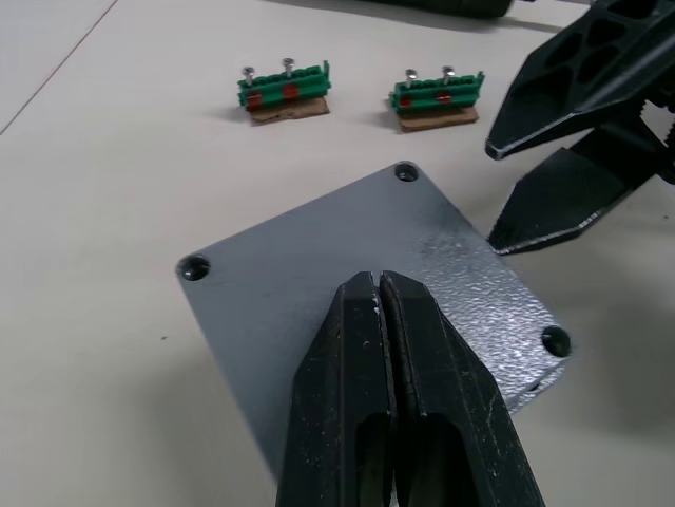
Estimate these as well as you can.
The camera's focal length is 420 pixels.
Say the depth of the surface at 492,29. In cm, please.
27.0 centimetres
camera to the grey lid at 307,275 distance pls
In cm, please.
10.8 centimetres
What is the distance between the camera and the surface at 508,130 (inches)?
4.4 inches
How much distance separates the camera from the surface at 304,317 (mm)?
102 millimetres
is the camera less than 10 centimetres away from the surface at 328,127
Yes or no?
no
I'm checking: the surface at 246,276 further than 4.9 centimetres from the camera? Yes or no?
yes
